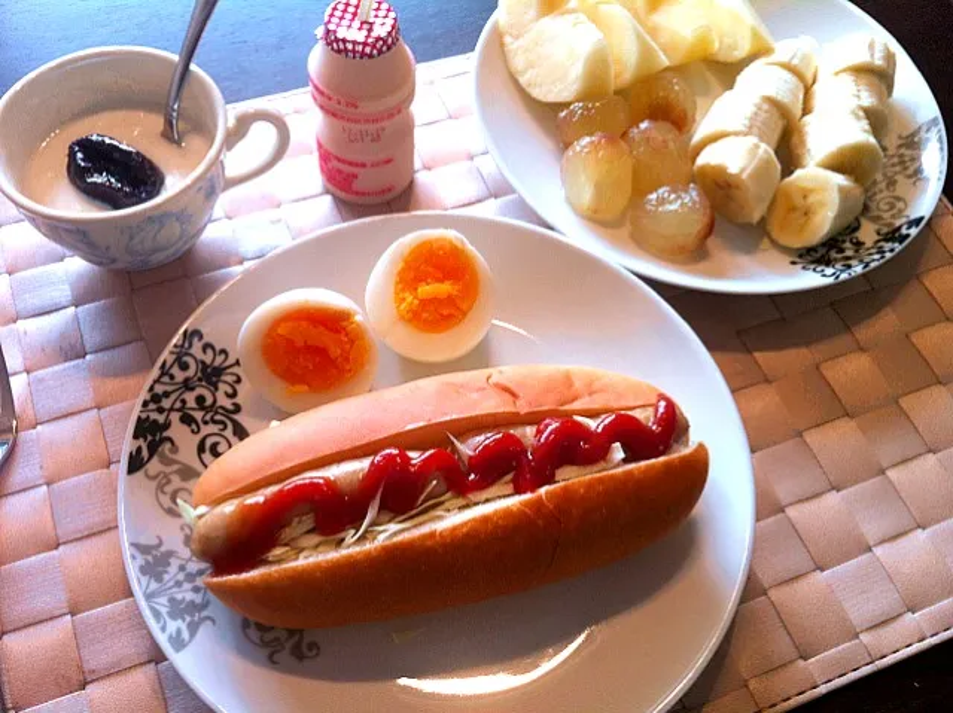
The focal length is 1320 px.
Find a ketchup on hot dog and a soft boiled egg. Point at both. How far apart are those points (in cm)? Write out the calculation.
Ketchup on hot dog: pixel (445, 466), depth: about 40.0 cm
Soft boiled egg: pixel (307, 349), depth: about 43.1 cm
Gap across the image: about 5.8 cm
Depth gap = 43.1 - 40.0 = 3.1 cm
Straight-line distance = sqrt(gap across the image^2 + depth gap^2) = sqrt(5.8^2 + 3.1^2) = 6.6 cm
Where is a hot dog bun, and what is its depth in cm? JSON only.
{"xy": [475, 530], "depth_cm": 39.4}
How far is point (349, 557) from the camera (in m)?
0.389
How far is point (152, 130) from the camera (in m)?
0.470
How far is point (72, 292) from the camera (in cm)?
47.5
